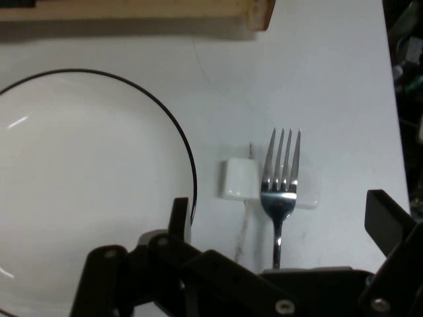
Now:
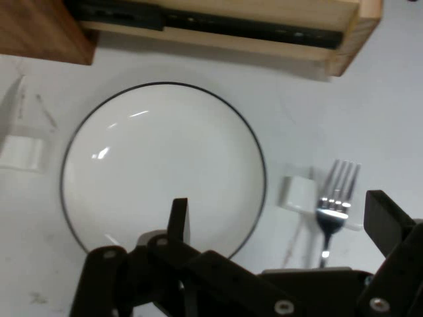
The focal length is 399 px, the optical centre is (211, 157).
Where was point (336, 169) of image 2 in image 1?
[275, 141]
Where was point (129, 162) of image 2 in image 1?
[26, 178]
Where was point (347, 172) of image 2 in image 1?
[288, 142]
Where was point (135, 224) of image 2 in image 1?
[45, 253]
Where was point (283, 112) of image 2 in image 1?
[207, 85]
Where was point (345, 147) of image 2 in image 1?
[285, 114]
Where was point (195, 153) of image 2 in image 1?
[108, 152]
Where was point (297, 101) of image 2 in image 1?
[222, 69]
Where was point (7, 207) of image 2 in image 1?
out of view
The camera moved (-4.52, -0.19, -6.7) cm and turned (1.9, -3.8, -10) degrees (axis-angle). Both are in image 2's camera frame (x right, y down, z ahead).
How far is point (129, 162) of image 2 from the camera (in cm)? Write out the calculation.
Match in image 1: (26, 178)
Lens distortion: small
Corrected for the turn = (26, 178) rotated by (-1.9, 3.8, 10) degrees = (55, 161)
Parallax in x = 55 − 129 = -74 px
Pixels from centre = 55 − 211 = -156 px
Depth = (focal length × move right − pixels from centre × move ahead) ÷ parallax = (399 × (-4.52) − (-156) × (-6.7)) ÷ (-74) = (-1803.48 − 1045.2) ÷ (-74) = -2848.68 ÷ (-74) = 38.5 cm
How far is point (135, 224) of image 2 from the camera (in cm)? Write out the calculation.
Match in image 1: (45, 253)
Lens distortion: small
Corrected for the turn = (45, 253) rotated by (-1.9, 3.8, 10) degrees = (59, 237)
Parallax in x = 59 − 135 = -76 px
Pixels from centre = 59 − 211 = -152 px
Depth = (focal length × move right − pixels from centre × move ahead) ÷ parallax = (399 × (-4.52) − (-152) × (-6.7)) ÷ (-76) = (-1803.48 − 1018.4) ÷ (-76) = -2821.88 ÷ (-76) = 37.1 cm
